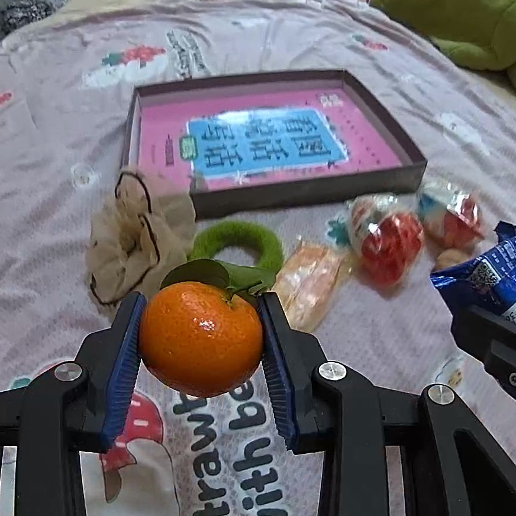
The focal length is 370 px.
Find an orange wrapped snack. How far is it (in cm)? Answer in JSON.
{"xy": [314, 281], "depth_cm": 23.0}
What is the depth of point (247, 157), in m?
0.383
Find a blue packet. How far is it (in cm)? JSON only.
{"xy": [505, 281], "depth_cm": 9.9}
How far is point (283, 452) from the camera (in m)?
0.171
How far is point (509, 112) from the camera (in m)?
0.426
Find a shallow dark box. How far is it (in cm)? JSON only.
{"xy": [387, 137], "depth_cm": 38.5}
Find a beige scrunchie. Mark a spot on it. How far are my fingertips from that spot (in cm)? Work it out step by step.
Where the fingertips would meet: at (203, 303), depth ≈ 13.1 cm
Beige scrunchie: at (132, 240), depth ≈ 27.6 cm
Ahead = object depth − fingertip depth = 27.6 − 13.1 = 14.5 cm
Right of the fingertips ≈ -5.5 cm
Down from the fingertips ≈ -1.0 cm
Distance = √(ahead² + right² + down²) = √(14.5² + (-5.5)² + (-1.0)²) = 15.5 cm
